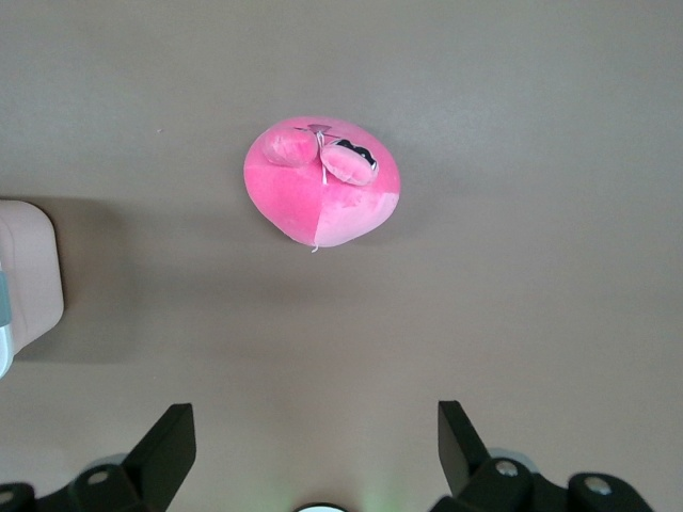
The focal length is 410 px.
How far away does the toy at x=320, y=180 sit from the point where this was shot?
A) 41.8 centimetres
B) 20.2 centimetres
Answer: A)
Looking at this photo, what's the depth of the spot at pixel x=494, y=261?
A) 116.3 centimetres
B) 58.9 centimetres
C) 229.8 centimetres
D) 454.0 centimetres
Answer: B)
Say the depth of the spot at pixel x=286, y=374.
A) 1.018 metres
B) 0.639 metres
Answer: B)
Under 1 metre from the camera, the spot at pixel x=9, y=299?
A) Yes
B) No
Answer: A)
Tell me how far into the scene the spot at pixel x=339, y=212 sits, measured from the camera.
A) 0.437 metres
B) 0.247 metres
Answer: A)
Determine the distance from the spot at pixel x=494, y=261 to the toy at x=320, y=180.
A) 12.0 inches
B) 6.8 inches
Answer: A)
